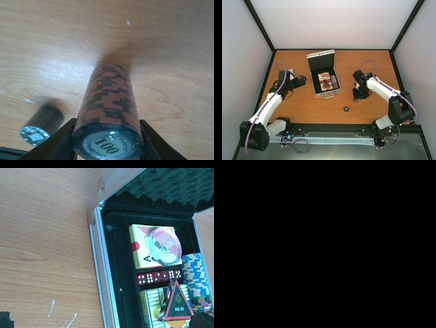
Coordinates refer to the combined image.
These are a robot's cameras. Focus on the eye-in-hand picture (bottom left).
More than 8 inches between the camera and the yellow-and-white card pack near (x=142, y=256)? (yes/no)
yes
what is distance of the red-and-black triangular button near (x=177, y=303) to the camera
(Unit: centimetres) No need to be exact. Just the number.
27
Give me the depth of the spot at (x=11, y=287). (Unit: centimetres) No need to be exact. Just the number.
20
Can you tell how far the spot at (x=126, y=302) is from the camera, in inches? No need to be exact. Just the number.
10
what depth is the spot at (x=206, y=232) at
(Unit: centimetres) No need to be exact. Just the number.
43
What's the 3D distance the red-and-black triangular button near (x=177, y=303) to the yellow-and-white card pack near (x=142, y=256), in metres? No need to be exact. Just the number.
0.08
